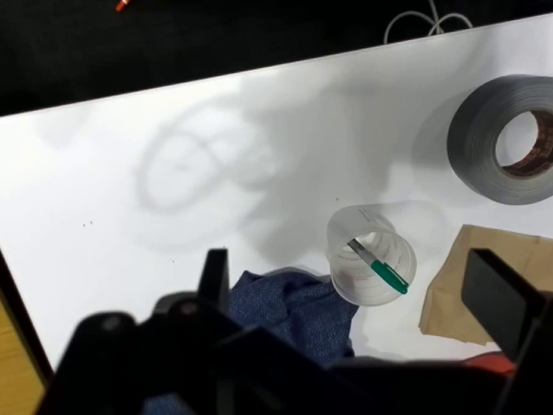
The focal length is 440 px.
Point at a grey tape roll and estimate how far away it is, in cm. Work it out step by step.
Location: (517, 183)
Edge pixels: (521, 75), (521, 203)
Apparent size = 203 − 75 = 128 px
True size ≈ 14.4 cm
Distance from the camera = focal length × true size / apparent size = 440 × 14.4 / 128 = 49.5 cm
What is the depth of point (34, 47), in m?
1.175
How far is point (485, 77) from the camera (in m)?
0.506
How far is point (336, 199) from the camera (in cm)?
55.5
